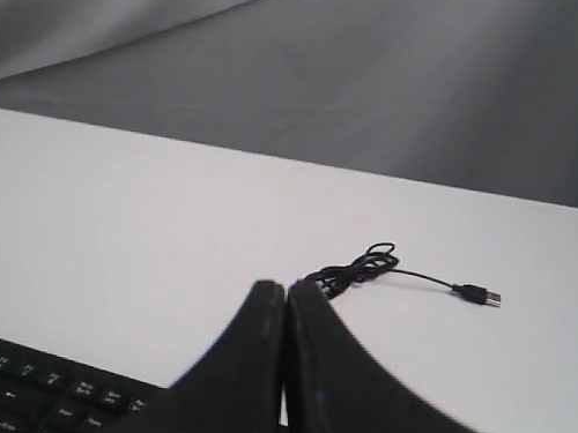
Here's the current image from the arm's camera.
distance the spot at pixel (177,407) and the spot at pixel (428,125)
Answer in cm.
105.3 centimetres
Camera-wise, the spot at pixel (222,357) or the spot at pixel (447,67), which is closer?
The spot at pixel (222,357)
Using depth, how far is the spot at pixel (22,181) from the spot at pixel (341,277) in cm?
35.6 centimetres
Which has the larger distance to the camera, the spot at pixel (339,356) or the spot at pixel (428,125)?
The spot at pixel (428,125)
Depth of the spot at pixel (22,181) from the viewer in cm?
60.3 centimetres
Distance from the spot at pixel (447,67) to the spot at pixel (339,356) in cm?
100.6 centimetres
Is the spot at pixel (341,277) further away from the camera than the spot at pixel (177,407)?
Yes
